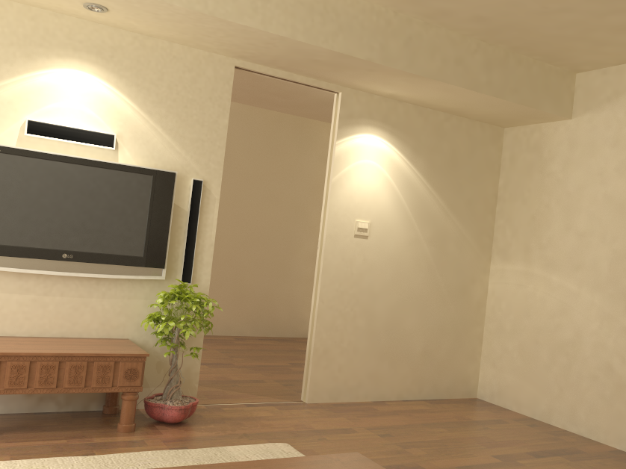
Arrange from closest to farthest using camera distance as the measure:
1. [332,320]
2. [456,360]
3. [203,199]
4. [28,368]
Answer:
[28,368]
[203,199]
[332,320]
[456,360]

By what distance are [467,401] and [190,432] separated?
286 centimetres

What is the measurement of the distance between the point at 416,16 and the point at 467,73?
0.64 m

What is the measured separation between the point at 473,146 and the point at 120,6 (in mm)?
3435

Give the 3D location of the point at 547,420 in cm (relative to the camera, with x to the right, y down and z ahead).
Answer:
(198, 157, 556)

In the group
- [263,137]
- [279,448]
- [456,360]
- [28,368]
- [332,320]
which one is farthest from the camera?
[263,137]

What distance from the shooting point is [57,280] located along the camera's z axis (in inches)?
174

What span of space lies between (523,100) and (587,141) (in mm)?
677

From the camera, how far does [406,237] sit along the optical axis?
5.80 meters

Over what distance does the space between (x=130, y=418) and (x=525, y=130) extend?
4.22 meters

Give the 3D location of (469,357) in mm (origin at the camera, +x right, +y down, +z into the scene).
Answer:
(1476, 1159, 6223)

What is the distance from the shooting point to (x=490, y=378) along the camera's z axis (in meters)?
6.16

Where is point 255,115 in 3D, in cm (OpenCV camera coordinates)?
(-74, -154, 857)

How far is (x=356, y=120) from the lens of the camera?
18.0 ft

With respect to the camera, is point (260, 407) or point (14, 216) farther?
point (260, 407)

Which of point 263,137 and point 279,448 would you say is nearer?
point 279,448

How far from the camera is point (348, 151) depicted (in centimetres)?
547

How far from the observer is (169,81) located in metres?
4.71

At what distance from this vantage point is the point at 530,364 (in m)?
5.78

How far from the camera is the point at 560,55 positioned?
5220mm

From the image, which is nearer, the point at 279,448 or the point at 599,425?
the point at 279,448

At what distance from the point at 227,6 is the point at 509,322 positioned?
12.3ft

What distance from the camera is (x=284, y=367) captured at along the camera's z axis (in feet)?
22.4
